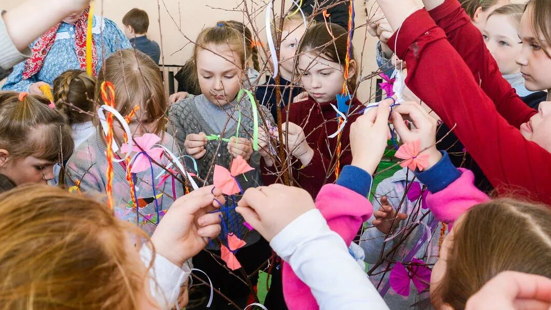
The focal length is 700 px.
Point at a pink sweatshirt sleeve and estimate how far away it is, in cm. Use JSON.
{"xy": [300, 295], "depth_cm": 130.8}
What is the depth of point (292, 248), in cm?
123.1
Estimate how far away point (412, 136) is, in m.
1.476
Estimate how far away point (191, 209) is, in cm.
133.6
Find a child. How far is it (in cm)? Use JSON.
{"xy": [212, 146], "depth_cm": 224.9}
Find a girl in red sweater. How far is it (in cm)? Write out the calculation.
Position in the image: (322, 108)
Edge pixels: (312, 196), (331, 24)
Apparent size = √((331 - 312)² + (196 - 24)²) = 173 px
Physical size ≈ 56.4 cm
Distance = focal length · physical size / apparent size = 700 · 56.4 / 173 = 228.2 cm
